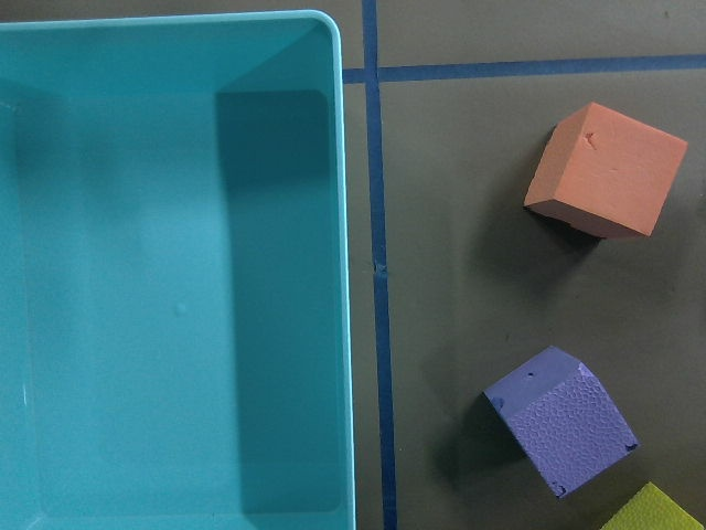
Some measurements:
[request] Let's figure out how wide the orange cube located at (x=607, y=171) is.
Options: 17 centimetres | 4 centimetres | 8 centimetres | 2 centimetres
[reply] 8 centimetres
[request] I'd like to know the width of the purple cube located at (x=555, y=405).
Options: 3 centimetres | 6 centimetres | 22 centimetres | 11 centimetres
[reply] 6 centimetres
